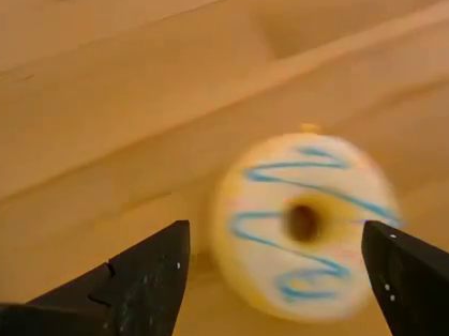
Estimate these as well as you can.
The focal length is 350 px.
The lateral shift required before the jaws line up with the white-iced donut is 21 mm right.
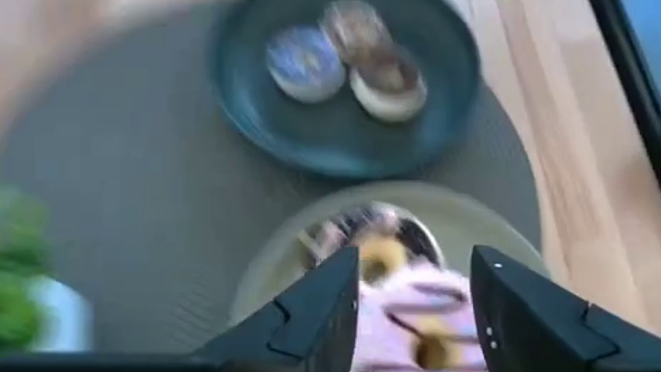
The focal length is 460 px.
The lateral shift required before the jaws line up with the dark plate at pixel (323, 136) is 46 mm left.
